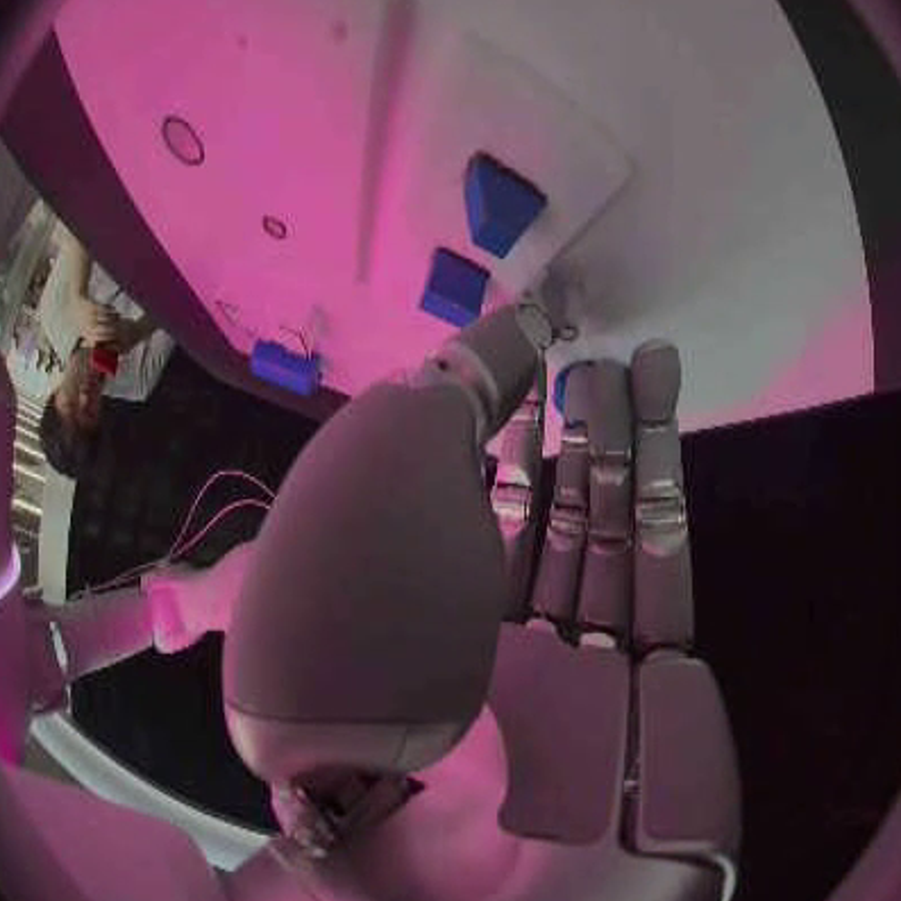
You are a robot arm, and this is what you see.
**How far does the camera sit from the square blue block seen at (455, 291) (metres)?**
0.101 m

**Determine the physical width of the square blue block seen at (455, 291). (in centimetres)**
1.9 cm

